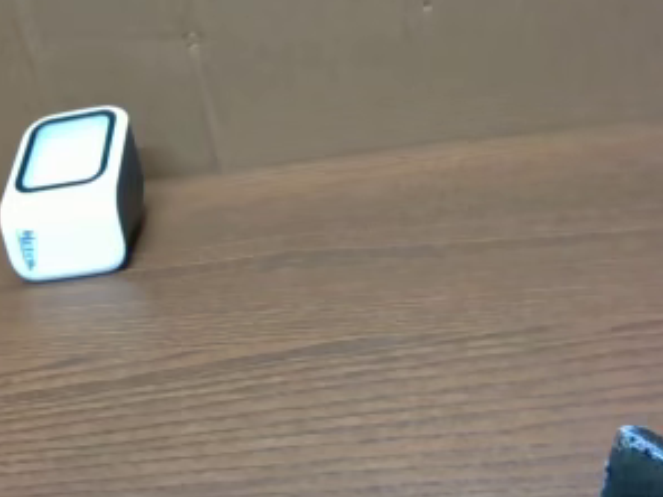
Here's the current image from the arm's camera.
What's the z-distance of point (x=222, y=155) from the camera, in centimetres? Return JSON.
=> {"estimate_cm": 64.9}
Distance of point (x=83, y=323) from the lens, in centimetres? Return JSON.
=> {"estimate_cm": 46.6}
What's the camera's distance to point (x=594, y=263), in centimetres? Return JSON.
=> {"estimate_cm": 45.0}
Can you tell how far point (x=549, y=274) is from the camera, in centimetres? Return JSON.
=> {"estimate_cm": 44.5}
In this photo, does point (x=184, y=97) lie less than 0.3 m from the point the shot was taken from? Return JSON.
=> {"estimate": false}
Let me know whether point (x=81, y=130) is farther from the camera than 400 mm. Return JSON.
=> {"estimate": true}
